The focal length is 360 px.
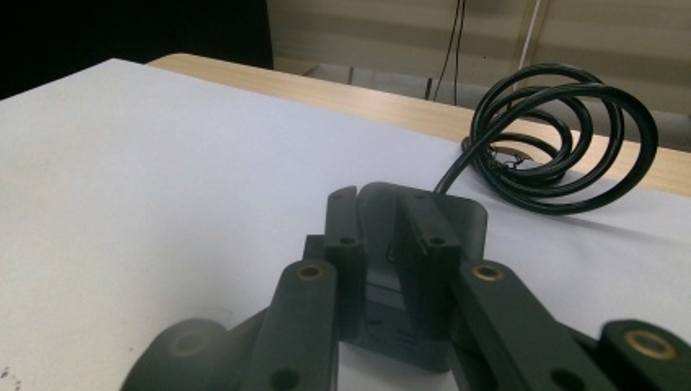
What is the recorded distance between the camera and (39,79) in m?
0.711

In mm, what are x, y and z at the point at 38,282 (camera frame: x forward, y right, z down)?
(210, -183, 52)

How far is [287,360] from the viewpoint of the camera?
0.048 meters

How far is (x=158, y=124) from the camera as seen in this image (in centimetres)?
35.2

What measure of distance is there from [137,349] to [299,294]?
6.26 inches

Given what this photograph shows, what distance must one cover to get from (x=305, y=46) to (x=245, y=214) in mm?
1488

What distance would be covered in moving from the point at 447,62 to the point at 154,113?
1.216 meters

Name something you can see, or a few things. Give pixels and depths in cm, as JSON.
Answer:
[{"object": "matt black plastic adapter block", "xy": [424, 269], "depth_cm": 7.3}]

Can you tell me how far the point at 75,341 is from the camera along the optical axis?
180 millimetres

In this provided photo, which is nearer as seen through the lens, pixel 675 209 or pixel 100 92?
pixel 675 209

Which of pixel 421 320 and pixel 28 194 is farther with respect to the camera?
pixel 28 194

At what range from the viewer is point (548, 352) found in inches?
1.87

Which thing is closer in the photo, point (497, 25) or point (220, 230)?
point (220, 230)

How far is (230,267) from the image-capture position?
212mm

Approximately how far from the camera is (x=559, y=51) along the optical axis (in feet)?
3.852

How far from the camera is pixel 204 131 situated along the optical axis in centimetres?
33.7

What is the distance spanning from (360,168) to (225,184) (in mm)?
106

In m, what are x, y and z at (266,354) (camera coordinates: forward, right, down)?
(0.049, -0.011, 0.022)
